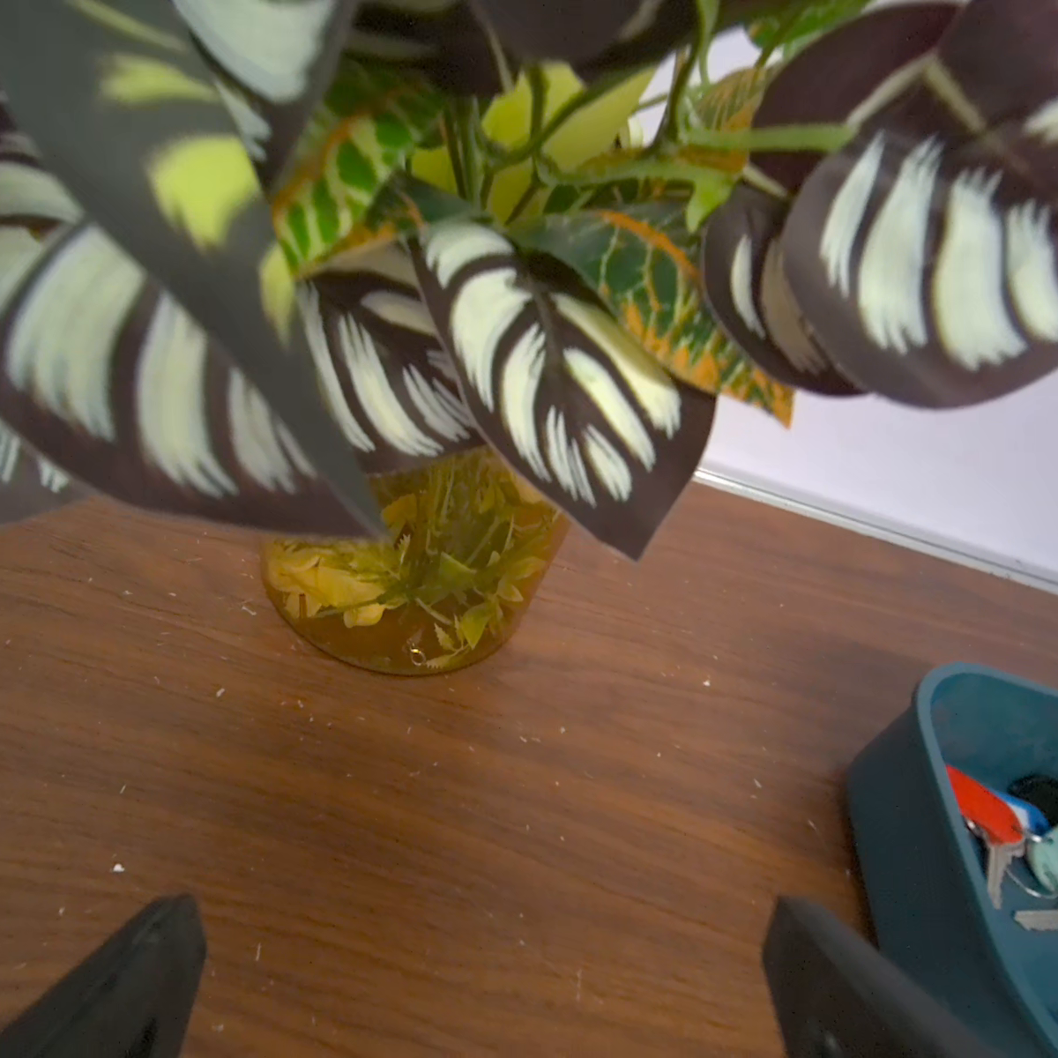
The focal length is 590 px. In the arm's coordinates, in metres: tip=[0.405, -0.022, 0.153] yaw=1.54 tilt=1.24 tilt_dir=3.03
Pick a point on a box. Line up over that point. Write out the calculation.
Box: at (907, 805)
Where the gripper would land: (370, 1045)
Offset right in the image ≈ 0.202 m
Offset up in the image ≈ 0.073 m
Image right, in the arm's axes = (cos(yaw), sin(yaw)) = (cos(1.54), sin(1.54)) = (0.031, 1.000)
Image up, in the arm's axes = (-sin(yaw), cos(yaw)) = (-1.000, 0.031)
Move = offset right * image right + offset up * image up = 0.202 * (0.031, 1.000) + 0.073 * (-1.000, 0.031) = (-0.067, 0.204) m
Goal = tip + move = (0.405, -0.022) + (-0.067, 0.204) = (0.338, 0.182) m
Distance to move = sqrt((-0.067)^2 + 0.204^2) = 0.215 m
Lined up to begin with (within 0.02 m)? 0.215 >= 0.02, so no
